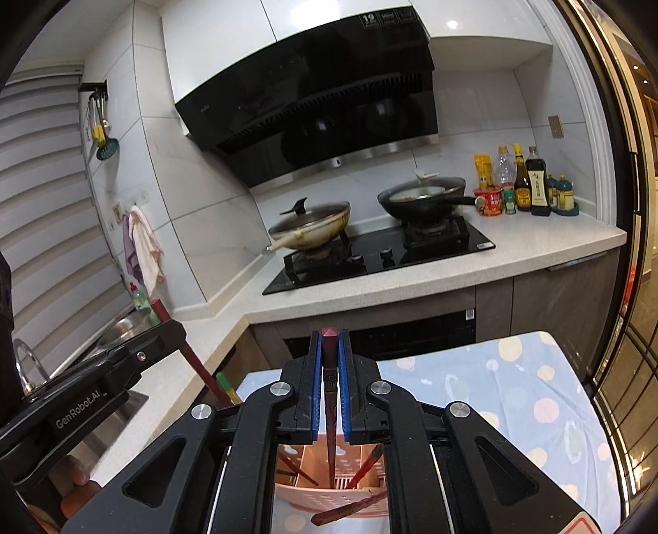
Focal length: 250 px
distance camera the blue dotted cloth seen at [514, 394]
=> 11.6 inches
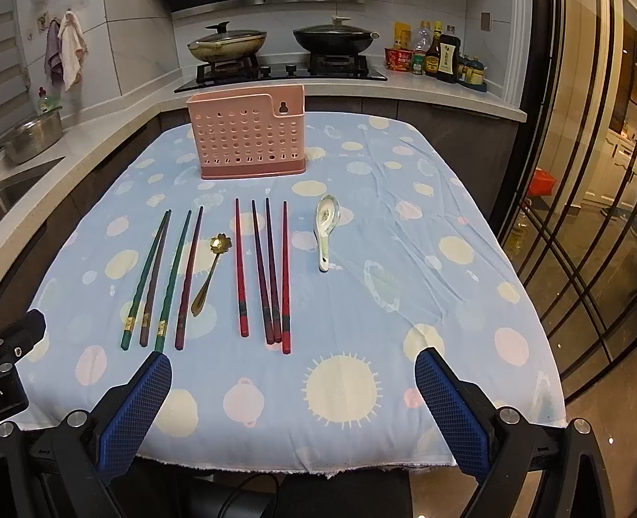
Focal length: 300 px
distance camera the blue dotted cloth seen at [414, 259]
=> 14.0 inches
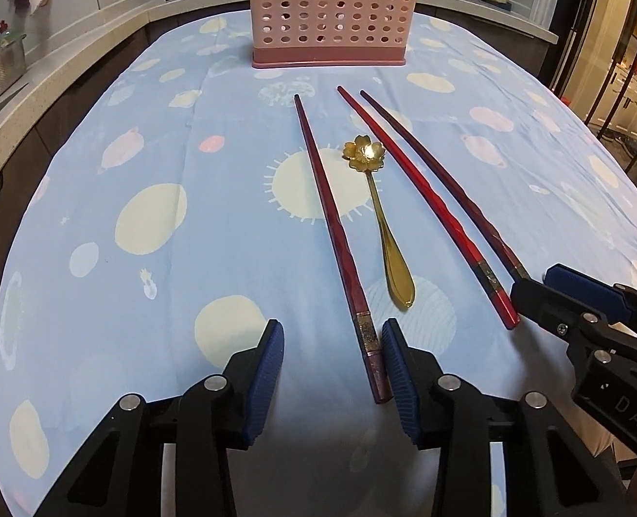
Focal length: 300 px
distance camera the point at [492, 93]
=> 10.7 inches
